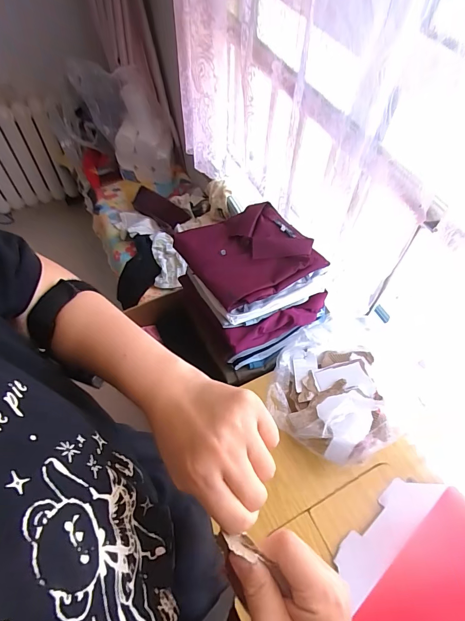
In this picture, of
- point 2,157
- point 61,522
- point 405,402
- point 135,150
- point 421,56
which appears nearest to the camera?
point 61,522

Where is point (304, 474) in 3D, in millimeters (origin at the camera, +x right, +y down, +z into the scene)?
(134, 301, 616)

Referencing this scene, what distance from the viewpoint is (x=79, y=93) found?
4.616 feet

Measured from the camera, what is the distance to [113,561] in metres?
0.220

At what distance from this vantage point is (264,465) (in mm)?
235

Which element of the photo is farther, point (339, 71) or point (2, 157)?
point (2, 157)

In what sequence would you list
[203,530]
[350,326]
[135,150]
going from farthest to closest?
1. [135,150]
2. [350,326]
3. [203,530]

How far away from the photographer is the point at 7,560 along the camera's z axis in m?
0.169

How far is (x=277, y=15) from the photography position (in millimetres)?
680

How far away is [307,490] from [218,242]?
523mm

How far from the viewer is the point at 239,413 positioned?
0.774 feet

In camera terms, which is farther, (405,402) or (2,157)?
(2,157)

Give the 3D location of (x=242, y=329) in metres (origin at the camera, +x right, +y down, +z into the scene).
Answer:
(0.022, 0.040, 0.709)

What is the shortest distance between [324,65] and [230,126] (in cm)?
46.0

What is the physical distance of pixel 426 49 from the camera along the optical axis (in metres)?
0.416

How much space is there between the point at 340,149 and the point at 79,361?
562mm

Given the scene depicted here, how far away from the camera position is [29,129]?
179.1cm

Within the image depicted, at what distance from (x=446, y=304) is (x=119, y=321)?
633 mm

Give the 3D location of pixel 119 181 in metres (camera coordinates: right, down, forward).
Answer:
(-0.503, -0.574, 1.646)

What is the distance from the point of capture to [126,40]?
1.544 metres

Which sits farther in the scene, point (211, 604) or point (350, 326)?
point (350, 326)

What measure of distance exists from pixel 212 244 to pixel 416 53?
0.452 metres

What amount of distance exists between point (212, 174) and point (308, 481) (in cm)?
94.5
